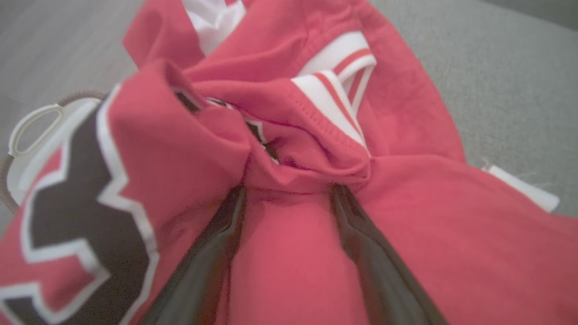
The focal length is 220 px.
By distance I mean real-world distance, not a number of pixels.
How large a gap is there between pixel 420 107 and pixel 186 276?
119 millimetres

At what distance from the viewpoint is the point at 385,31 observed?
0.114m

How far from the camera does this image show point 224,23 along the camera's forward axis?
0.116 meters

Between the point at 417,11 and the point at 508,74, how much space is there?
0.082m

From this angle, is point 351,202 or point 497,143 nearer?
point 351,202

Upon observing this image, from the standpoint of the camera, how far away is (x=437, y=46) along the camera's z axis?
0.500 ft

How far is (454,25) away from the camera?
163 mm

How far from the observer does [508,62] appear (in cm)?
14.7

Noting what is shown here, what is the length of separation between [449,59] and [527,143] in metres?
0.072

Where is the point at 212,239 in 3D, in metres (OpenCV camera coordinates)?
(-0.026, 0.023, 0.075)

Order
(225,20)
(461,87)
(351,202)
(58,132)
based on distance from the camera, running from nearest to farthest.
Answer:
(351,202) → (225,20) → (461,87) → (58,132)

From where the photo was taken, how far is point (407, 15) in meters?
0.167

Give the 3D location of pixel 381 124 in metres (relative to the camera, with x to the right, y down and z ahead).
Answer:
(0.046, -0.024, 0.108)

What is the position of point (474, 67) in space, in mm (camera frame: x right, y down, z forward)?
(127, -71, 144)

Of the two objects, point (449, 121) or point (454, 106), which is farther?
point (454, 106)

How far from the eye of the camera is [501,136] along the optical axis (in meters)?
0.124

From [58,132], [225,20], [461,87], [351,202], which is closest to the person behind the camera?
[351,202]

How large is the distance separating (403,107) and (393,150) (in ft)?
0.077

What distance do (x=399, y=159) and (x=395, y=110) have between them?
3.0 cm

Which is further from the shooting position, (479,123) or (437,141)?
(479,123)

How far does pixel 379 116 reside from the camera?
0.110 m

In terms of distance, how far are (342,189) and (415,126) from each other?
49 millimetres

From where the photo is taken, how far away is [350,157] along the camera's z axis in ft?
0.283
